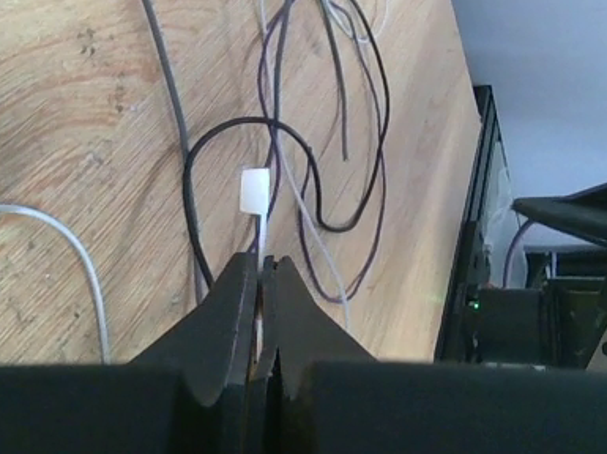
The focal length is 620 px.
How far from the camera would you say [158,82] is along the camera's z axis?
0.689 feet

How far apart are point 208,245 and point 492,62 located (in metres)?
0.577

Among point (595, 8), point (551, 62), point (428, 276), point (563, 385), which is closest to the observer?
point (563, 385)

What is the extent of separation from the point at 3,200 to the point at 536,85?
2.228 feet

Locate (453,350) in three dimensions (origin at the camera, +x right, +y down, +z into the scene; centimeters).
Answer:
(11.7, 9.7, 50.2)

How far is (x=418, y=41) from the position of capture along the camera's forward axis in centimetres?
49.0

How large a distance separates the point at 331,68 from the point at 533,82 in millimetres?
457

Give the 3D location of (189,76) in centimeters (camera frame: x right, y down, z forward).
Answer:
(-4.3, -5.6, 22.7)

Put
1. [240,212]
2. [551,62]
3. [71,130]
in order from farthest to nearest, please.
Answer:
[551,62]
[240,212]
[71,130]

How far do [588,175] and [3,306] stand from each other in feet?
2.505

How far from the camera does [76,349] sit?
17.5 cm

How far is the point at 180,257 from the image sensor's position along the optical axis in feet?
0.714

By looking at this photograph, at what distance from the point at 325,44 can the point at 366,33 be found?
0.219 feet

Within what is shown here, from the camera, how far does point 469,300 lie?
53.7 centimetres

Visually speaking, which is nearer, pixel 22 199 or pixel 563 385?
pixel 563 385

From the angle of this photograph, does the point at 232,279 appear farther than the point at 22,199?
No

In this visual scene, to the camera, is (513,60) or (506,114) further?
(506,114)

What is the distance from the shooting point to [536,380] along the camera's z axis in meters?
0.035

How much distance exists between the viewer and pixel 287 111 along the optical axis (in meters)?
0.294

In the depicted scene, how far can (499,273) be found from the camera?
681 millimetres

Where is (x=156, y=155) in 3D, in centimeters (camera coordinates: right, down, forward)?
(-5.0, -2.5, 20.8)

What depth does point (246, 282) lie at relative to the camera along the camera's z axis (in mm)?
119

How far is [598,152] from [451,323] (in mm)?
377
